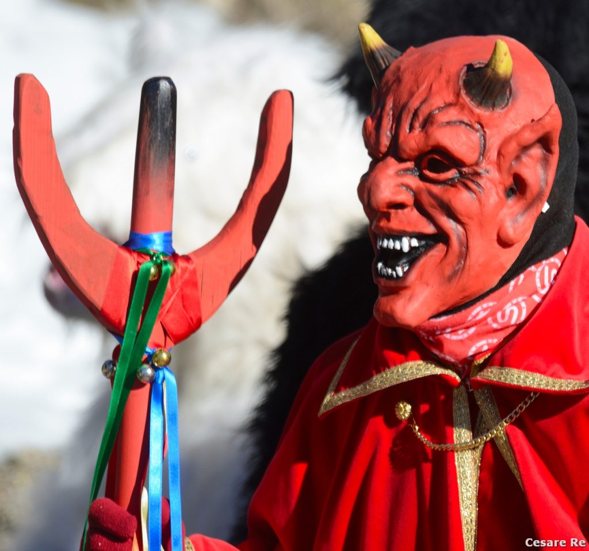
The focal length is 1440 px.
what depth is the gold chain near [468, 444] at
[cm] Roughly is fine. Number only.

132

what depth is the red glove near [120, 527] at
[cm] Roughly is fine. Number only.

128

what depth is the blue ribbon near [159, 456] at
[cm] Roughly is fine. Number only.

129

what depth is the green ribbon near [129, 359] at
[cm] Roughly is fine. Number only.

128

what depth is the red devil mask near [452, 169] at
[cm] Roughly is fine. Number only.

127

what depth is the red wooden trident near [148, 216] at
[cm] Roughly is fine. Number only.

129

